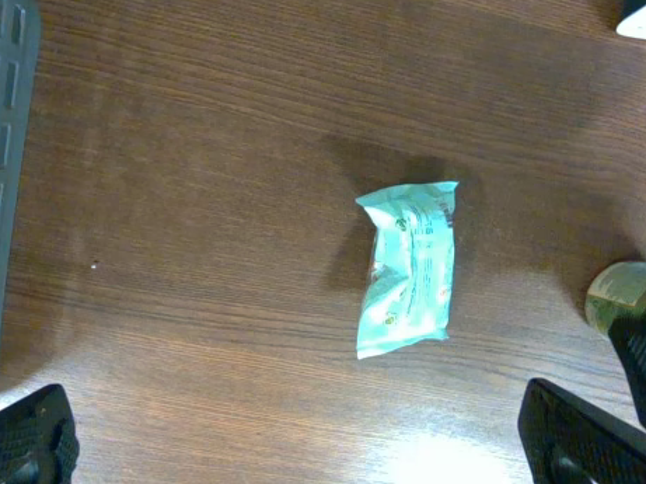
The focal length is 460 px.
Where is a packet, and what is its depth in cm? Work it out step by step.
Location: (408, 209)
Edge pixels: (407, 186), (408, 344)
Size in the image = sqrt((408 - 407)^2 + (344 - 186)^2) = 158 px
Actual size ≈ 11.2 cm
Distance from the camera = focal length * actual size / size in the image = 460 * 11.2 / 158 = 32.6 cm
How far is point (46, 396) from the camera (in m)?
0.088
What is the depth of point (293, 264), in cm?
34.9
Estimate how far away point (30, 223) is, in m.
0.334
